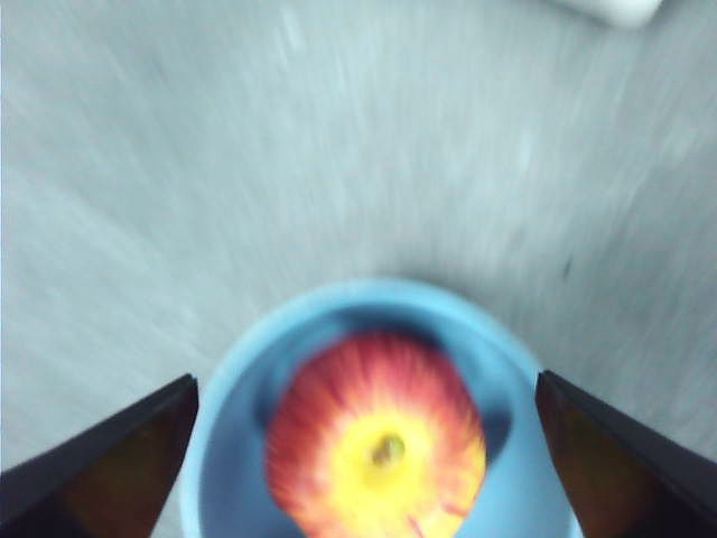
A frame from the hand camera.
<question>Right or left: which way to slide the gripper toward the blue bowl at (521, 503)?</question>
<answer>right</answer>
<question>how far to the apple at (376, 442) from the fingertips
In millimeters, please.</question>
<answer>around 35 mm</answer>
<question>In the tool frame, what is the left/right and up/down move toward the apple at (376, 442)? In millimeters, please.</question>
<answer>right 2 mm / down 31 mm</answer>
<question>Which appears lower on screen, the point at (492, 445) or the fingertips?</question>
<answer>the point at (492, 445)</answer>
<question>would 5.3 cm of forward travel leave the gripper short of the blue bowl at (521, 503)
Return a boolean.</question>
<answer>false</answer>
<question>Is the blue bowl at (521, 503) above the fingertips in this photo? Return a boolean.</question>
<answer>false</answer>
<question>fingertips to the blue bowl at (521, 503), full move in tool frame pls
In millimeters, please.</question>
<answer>right 52 mm / down 67 mm / forward 29 mm</answer>
